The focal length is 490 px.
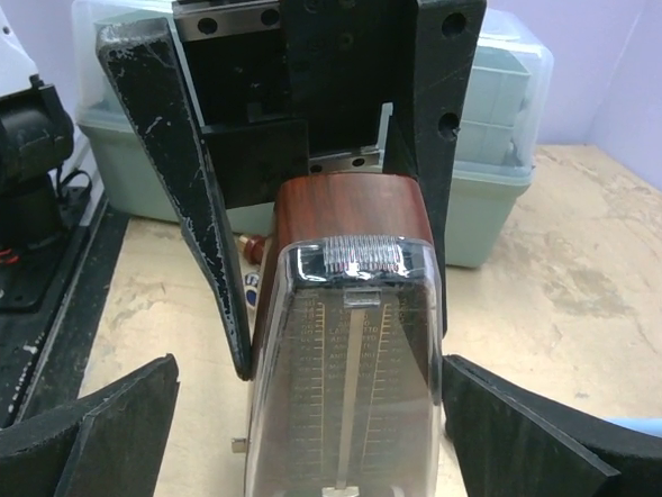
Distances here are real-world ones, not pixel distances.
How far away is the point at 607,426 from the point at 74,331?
39.2cm

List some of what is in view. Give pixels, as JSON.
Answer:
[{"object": "clear cover", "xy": [348, 377]}]

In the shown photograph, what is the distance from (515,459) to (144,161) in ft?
1.44

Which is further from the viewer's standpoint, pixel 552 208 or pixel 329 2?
pixel 552 208

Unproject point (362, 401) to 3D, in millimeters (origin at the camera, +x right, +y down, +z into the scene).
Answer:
(8, 41, 130)

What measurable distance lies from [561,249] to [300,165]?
436 mm

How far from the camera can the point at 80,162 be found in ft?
1.97

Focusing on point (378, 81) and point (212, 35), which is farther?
point (378, 81)

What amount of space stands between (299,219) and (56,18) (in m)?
0.67

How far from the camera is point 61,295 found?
0.41 m

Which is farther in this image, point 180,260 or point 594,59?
point 594,59

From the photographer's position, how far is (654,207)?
65.0cm

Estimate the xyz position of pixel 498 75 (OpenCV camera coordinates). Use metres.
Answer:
(0.133, -0.137, 0.390)

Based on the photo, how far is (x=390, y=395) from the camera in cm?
13.0

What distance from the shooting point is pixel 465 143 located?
42.1 centimetres

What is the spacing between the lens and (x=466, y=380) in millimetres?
121

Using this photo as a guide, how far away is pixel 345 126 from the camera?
0.635 ft

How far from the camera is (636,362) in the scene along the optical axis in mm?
412
